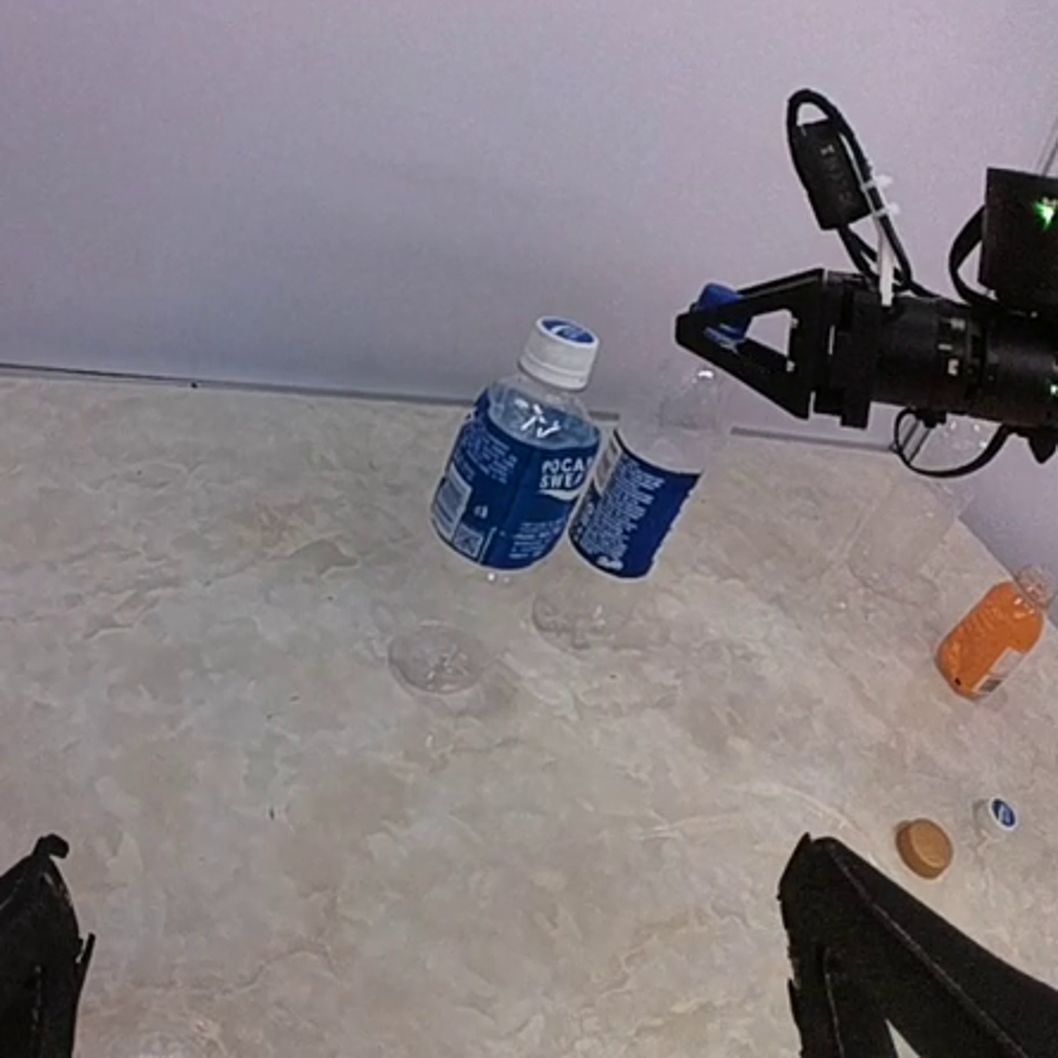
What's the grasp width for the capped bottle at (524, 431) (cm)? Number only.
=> 6.3
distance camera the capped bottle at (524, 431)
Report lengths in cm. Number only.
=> 36.6
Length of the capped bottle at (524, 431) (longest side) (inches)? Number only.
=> 4.7
